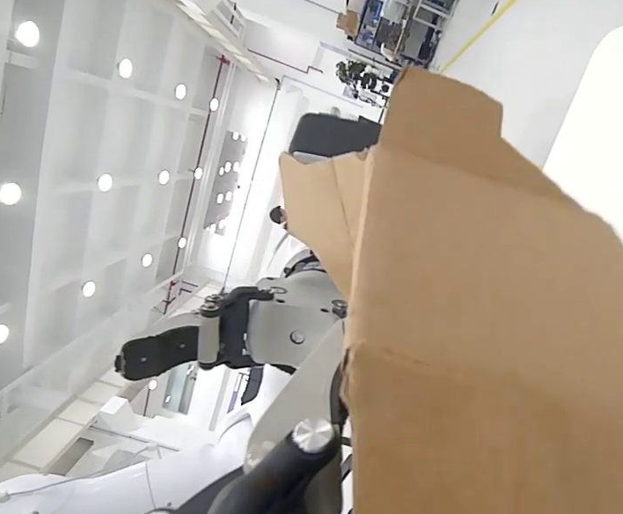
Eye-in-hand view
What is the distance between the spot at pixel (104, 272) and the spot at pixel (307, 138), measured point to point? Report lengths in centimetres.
649.1 centimetres
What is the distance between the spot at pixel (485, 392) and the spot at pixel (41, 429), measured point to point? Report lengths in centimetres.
624.1 centimetres
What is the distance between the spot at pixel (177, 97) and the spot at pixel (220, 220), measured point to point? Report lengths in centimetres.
187.4 centimetres
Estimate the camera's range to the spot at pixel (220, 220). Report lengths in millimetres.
7318 millimetres
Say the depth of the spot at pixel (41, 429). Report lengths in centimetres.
504.5 centimetres
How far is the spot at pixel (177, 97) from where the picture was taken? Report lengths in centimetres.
659.4 centimetres
